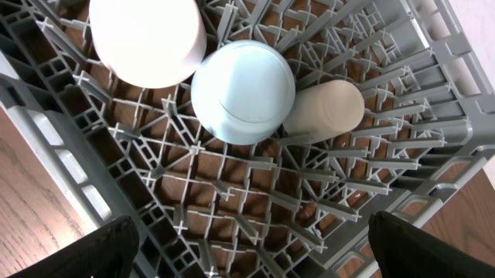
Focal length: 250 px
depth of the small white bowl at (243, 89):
9.9in
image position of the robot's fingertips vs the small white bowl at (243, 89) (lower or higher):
Lower
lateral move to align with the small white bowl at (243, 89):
Left: 0.2in
